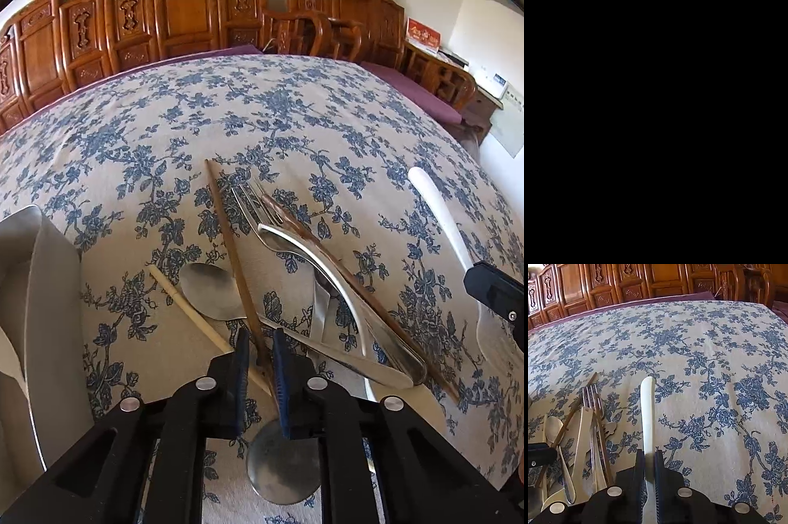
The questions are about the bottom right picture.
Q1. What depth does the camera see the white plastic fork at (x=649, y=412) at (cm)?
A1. 13.8 cm

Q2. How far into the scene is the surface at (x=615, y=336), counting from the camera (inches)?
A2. 16.3 in

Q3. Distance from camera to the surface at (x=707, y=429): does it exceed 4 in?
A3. Yes

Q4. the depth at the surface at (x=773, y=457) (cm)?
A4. 15.0 cm

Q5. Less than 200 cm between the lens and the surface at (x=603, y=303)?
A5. Yes

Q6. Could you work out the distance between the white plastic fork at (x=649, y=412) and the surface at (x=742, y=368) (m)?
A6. 0.193 m

